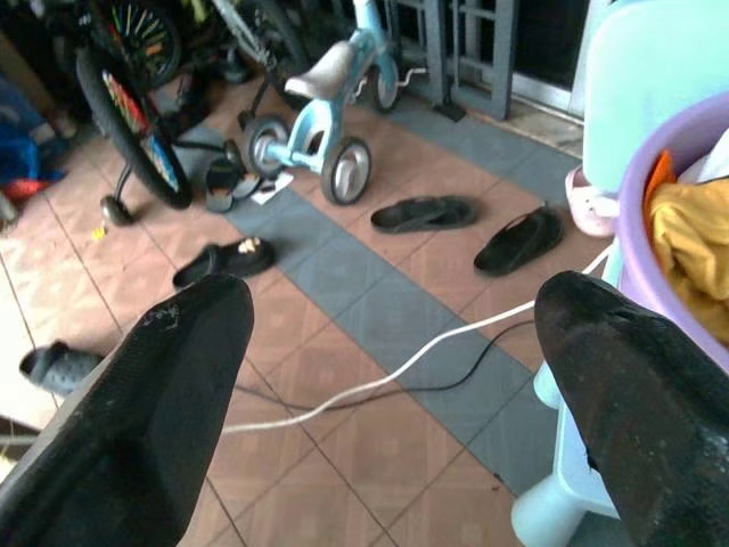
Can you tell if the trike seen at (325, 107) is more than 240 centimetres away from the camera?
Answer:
No
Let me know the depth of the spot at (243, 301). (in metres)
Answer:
0.095
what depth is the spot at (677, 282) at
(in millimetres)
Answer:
307
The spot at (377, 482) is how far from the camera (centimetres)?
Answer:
84.8
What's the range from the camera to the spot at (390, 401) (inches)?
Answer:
36.6
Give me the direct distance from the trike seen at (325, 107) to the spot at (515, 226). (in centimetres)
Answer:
57.3
